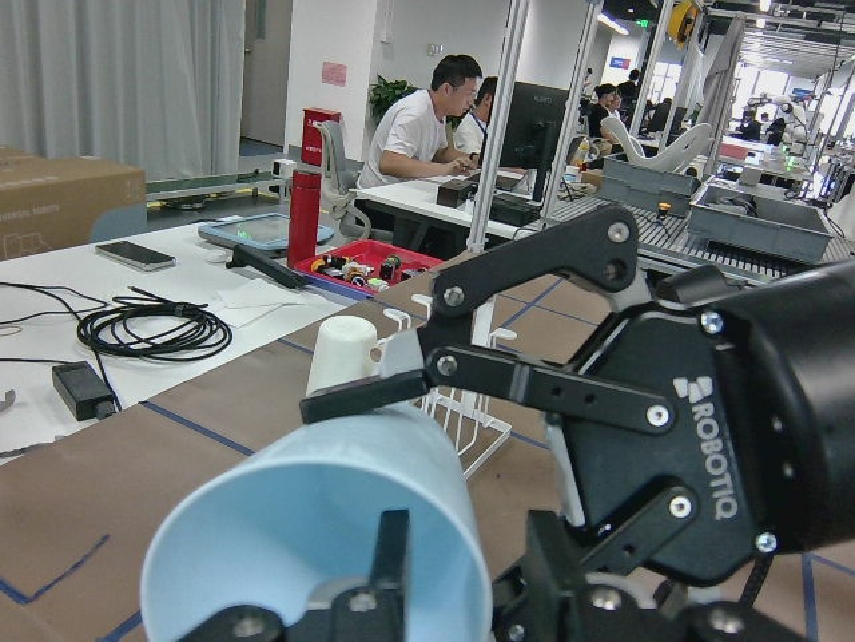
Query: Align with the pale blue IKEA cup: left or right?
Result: Left.
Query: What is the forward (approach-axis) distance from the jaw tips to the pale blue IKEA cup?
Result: Approx. 36 mm.
